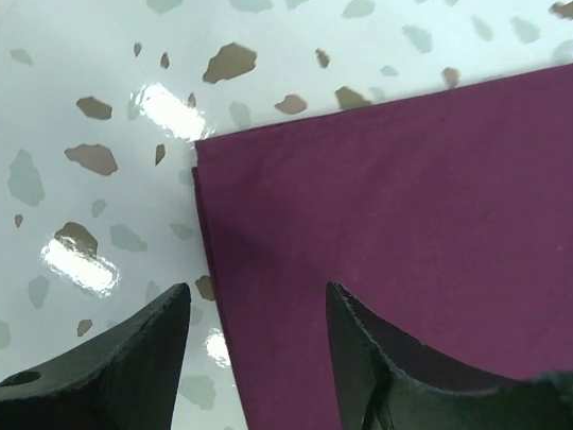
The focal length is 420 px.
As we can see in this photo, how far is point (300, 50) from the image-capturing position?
186 millimetres

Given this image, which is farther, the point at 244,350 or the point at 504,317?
the point at 504,317

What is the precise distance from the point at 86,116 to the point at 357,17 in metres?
0.127

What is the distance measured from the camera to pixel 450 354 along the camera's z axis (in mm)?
217

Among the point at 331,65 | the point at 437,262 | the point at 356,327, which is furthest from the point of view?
the point at 437,262

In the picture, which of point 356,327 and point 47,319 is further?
point 47,319

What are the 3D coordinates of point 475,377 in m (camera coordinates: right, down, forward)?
(0.031, 0.027, 0.068)

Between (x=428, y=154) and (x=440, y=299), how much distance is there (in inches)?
2.94

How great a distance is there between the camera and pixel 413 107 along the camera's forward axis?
19.9 centimetres

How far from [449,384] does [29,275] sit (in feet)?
0.564

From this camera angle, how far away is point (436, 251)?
0.687ft

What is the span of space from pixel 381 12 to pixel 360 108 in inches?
1.78

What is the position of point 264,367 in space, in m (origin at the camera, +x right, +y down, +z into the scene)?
(-0.010, 0.073, 0.197)

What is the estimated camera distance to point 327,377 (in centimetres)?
20.4

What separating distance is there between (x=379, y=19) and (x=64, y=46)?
137 mm

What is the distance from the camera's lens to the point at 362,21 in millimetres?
191

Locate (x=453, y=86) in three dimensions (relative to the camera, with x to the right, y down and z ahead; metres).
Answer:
(0.082, -0.063, 0.203)

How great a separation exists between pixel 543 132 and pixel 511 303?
92 mm

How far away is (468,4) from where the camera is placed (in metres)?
0.201

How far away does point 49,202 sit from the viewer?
0.559 feet

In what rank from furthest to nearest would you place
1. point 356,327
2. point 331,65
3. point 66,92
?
point 331,65, point 66,92, point 356,327

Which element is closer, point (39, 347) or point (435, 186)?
point (39, 347)

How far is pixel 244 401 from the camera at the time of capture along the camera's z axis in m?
0.197
